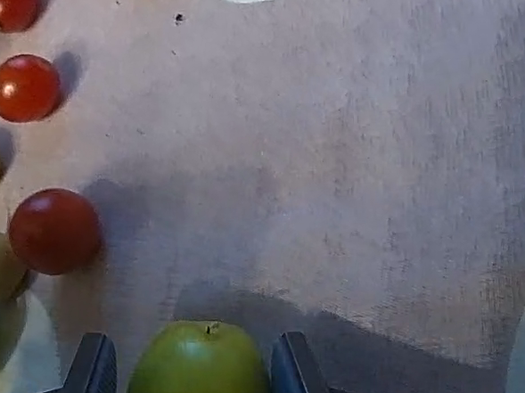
Operator: Measure the red tomato at (x=53, y=233) to the spotted cloth at (x=430, y=104), straight line. I need it in centimeters. No need to be exact. Spell it out.
Robot: Eleven centimetres.
Operator: open gripper how much for the red tomato at (x=53, y=233) (centimeters)? No need to be exact. Spell it out.
Robot: Three centimetres.
Operator: Which one is closer to the lens, the spotted cloth at (x=430, y=104) or the red tomato at (x=53, y=233), in this image?
Robot: The spotted cloth.
